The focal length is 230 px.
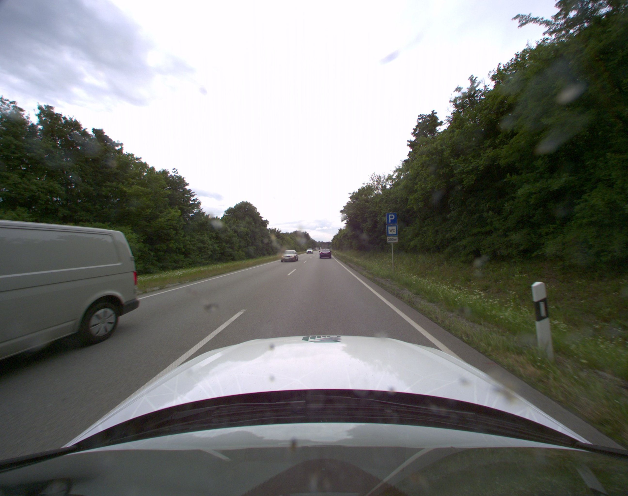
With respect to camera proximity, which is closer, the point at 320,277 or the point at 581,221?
the point at 581,221

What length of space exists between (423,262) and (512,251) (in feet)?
23.0

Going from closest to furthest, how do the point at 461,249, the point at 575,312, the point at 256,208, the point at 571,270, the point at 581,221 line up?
the point at 575,312 < the point at 581,221 < the point at 571,270 < the point at 461,249 < the point at 256,208

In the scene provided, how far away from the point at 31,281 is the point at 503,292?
423 inches

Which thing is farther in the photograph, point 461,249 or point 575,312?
point 461,249

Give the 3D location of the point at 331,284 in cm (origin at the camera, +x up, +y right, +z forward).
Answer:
(-157, 56, 996)

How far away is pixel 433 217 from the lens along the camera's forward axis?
15399mm

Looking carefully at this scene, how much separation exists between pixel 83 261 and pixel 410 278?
980 centimetres

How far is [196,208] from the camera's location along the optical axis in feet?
109

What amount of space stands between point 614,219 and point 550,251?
206cm

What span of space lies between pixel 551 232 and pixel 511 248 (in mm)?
1249

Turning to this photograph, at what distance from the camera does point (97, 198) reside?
66.7 ft

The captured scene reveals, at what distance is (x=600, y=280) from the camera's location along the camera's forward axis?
19.0 feet

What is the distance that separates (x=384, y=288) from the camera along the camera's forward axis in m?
8.91

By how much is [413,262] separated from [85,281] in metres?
16.0

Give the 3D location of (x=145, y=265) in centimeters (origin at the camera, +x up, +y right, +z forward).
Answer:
(-39, -367, 498)

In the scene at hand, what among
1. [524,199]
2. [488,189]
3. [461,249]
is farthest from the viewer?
[461,249]

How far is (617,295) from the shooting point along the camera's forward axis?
197 inches

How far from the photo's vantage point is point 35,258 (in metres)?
3.06

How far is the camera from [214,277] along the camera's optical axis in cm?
1324

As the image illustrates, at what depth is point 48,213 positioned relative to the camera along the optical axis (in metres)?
19.7

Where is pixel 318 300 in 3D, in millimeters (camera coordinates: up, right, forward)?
(-1561, 5, 6885)

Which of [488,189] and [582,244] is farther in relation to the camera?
[488,189]
